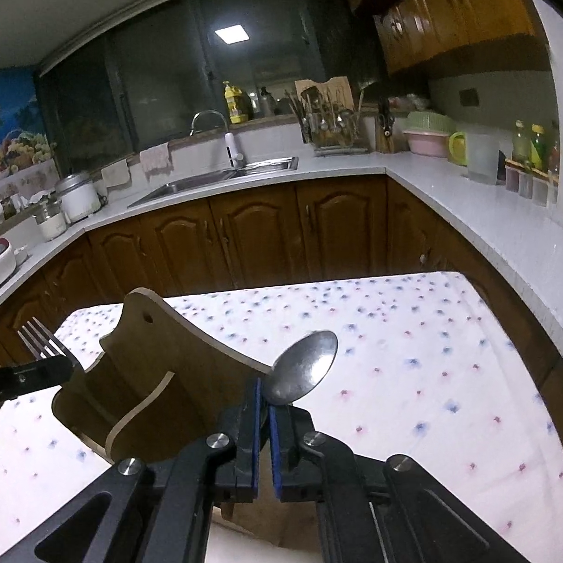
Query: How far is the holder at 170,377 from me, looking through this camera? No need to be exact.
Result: 0.15 meters
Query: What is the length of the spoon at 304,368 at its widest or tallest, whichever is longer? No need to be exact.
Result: 0.04 meters
